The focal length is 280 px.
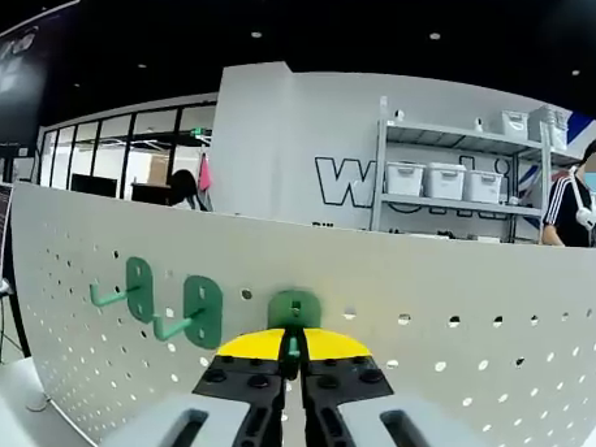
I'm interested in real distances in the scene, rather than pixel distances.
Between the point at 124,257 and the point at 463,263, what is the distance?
0.197 meters

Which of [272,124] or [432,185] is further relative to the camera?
[272,124]

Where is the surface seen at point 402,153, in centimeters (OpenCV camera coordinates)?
(98.5, -63.5, 238.8)

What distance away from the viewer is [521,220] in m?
2.064

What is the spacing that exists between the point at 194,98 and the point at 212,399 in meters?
3.990

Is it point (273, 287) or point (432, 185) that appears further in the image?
point (432, 185)

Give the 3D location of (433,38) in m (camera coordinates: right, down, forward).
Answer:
(1.321, -1.716, 1.936)

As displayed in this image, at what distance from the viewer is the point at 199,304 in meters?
0.142

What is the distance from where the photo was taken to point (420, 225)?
7.858ft

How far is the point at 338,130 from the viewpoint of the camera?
8.440 feet

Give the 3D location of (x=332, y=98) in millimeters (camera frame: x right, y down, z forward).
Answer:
(360, -1265, 2572)

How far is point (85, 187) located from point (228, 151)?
180.3cm

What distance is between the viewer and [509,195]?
2166mm

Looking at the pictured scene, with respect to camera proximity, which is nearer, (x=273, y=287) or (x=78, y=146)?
(x=273, y=287)

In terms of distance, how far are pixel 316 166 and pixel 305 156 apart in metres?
0.159

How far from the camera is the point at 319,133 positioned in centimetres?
261.8

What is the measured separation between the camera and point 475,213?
89.08 inches

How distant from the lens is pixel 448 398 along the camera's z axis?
4.42 inches

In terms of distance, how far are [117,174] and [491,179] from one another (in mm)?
4834

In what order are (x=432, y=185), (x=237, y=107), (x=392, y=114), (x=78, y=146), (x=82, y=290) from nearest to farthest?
(x=82, y=290)
(x=432, y=185)
(x=392, y=114)
(x=237, y=107)
(x=78, y=146)

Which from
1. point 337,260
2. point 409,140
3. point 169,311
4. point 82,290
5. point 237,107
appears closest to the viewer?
point 337,260

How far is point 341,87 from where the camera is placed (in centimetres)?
254.6

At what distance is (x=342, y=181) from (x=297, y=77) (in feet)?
4.048
